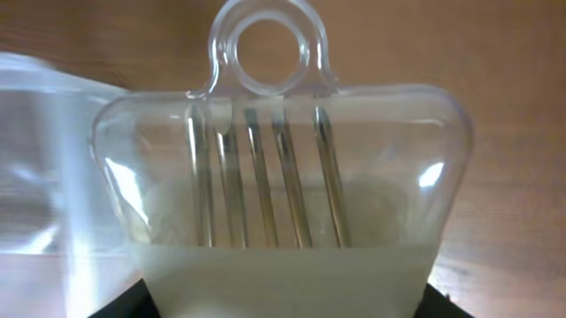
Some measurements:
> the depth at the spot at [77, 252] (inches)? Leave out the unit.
11.2
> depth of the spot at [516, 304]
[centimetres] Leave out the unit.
27.2
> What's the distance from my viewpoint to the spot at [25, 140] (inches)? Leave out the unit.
10.6
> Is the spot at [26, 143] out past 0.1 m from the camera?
Yep
